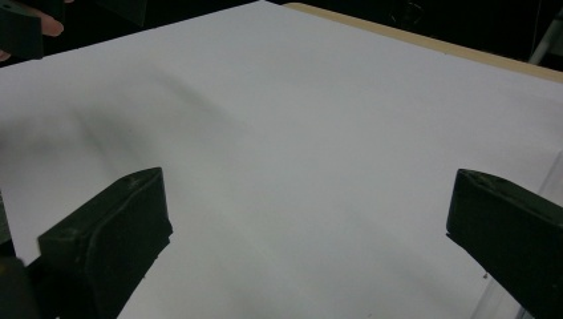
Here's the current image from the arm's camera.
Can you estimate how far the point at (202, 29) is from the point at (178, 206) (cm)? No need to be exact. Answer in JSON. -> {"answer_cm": 38}
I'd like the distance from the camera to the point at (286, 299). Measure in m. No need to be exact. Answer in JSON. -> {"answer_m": 0.16}
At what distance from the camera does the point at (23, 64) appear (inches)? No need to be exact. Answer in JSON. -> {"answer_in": 16}
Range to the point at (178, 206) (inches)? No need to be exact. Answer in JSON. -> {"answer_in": 8}
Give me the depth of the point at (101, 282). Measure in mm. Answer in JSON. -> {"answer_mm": 53}
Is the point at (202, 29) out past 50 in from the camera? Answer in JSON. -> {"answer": false}
